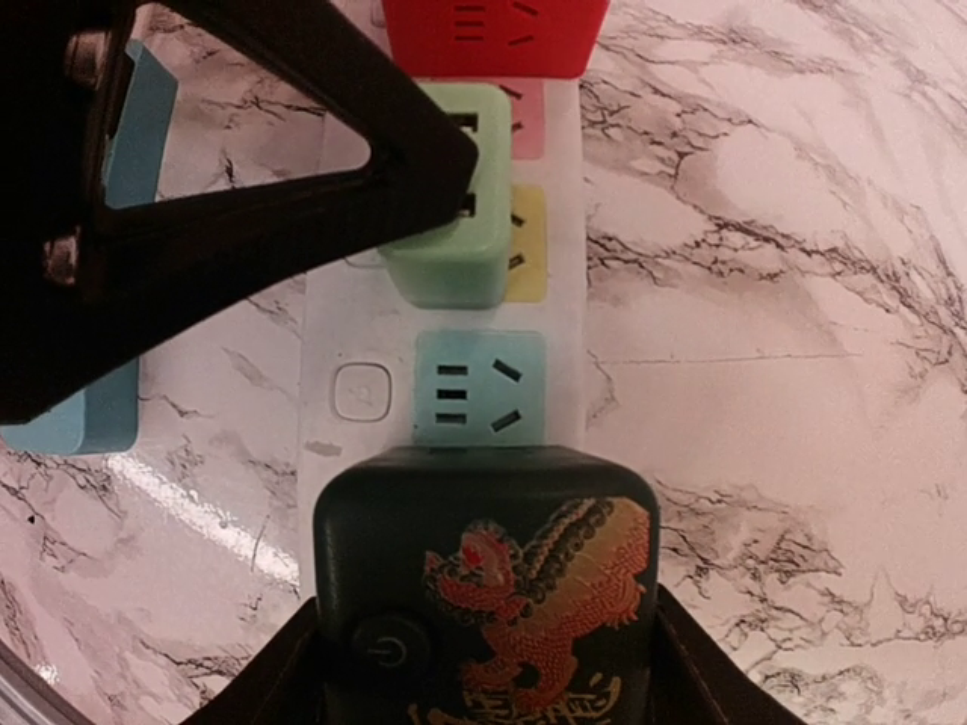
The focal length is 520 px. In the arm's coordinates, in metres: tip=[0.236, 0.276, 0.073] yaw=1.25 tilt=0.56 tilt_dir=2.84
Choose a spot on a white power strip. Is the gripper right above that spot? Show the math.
White power strip: at (360, 331)
Where the gripper would land: (476, 622)
Gap right in the picture: about -0.031 m
Gap up in the picture: about 0.064 m
Picture right, in the arm's axes = (cos(yaw), sin(yaw)) = (cos(1.25), sin(1.25)) = (0.315, 0.949)
Picture up, in the arm's axes = (-sin(yaw), cos(yaw)) = (-0.949, 0.315)
Move = gap right * picture right + gap up * picture up = -0.031 * (0.315, 0.949) + 0.064 * (-0.949, 0.315) = (-0.071, -0.009) m
Target = tip + move = (0.236, 0.276) + (-0.071, -0.009) = (0.165, 0.267) m
Length of the move = sqrt((-0.071)^2 + (-0.009)^2) = 0.072 m
Lined up (within 0.02 m)? 0.072 >= 0.02, so no
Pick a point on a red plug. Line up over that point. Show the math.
Red plug: at (441, 38)
Where the gripper would land: (476, 622)
Gap right in the picture: about -0.008 m
Gap up in the picture: about 0.143 m
Picture right, in the arm's axes = (cos(yaw), sin(yaw)) = (cos(1.25), sin(1.25)) = (0.315, 0.949)
Picture up, in the arm's axes = (-sin(yaw), cos(yaw)) = (-0.949, 0.315)
Move = gap right * picture right + gap up * picture up = -0.008 * (0.315, 0.949) + 0.143 * (-0.949, 0.315) = (-0.138, 0.037) m
Target = tip + move = (0.236, 0.276) + (-0.138, 0.037) = (0.098, 0.313) m
Length of the move = sqrt((-0.138)^2 + 0.037^2) = 0.143 m
Lined up before moving (within 0.02 m)? 0.143 >= 0.02, so no
